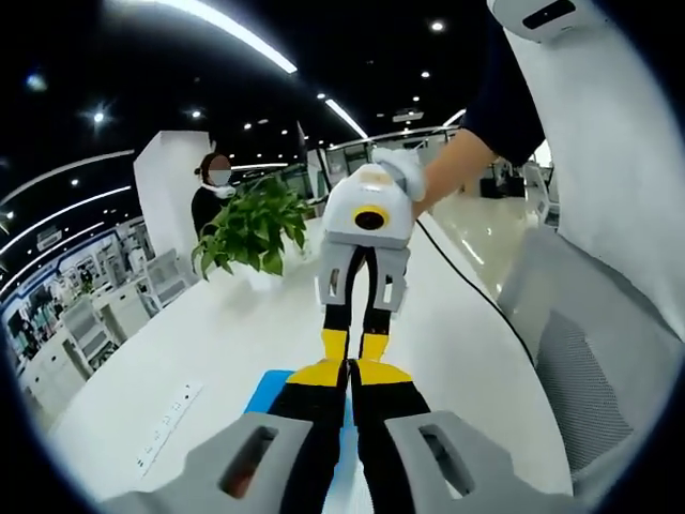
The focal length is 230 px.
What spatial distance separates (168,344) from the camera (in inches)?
18.92

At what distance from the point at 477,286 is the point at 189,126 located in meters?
4.09

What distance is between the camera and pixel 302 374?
89 millimetres

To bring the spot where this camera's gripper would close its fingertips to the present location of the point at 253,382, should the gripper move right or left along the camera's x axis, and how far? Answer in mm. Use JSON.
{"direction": "left", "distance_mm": 169}

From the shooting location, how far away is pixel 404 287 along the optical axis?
19.4 centimetres

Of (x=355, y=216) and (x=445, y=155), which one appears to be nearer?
(x=355, y=216)

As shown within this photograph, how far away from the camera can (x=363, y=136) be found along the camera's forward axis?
525.9 cm

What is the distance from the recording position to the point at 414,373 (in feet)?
0.95

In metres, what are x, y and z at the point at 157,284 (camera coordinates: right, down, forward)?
(-2.095, 0.298, 1.843)

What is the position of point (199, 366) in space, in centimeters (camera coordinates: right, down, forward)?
(-32.9, 24.4, 38.3)

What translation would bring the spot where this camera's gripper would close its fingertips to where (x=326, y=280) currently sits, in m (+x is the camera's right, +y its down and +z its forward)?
(-0.021, -0.039, 0.083)

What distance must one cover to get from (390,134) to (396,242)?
6.26 meters

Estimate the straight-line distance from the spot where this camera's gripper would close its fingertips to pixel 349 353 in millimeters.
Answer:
273

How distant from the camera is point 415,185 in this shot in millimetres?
175

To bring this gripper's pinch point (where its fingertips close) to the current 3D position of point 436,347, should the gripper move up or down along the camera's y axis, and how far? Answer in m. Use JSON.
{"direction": "down", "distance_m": 0.087}

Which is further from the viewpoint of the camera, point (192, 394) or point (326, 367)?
point (192, 394)

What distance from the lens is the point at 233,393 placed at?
0.31m

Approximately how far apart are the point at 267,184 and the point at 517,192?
5726 millimetres

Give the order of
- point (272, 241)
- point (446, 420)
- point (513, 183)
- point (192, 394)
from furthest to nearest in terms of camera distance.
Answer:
point (513, 183), point (272, 241), point (192, 394), point (446, 420)

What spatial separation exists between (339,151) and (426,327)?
568.1 cm

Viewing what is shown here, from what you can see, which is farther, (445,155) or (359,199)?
(445,155)

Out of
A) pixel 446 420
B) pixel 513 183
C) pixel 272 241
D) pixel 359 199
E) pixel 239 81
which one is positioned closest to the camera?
pixel 446 420

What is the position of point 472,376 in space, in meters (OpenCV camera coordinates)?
(0.175, 0.166, 0.248)

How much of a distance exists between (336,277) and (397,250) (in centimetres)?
6.2

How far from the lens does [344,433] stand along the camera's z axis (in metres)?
0.22

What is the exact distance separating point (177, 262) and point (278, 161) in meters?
3.89

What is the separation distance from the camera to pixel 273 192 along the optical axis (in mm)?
654
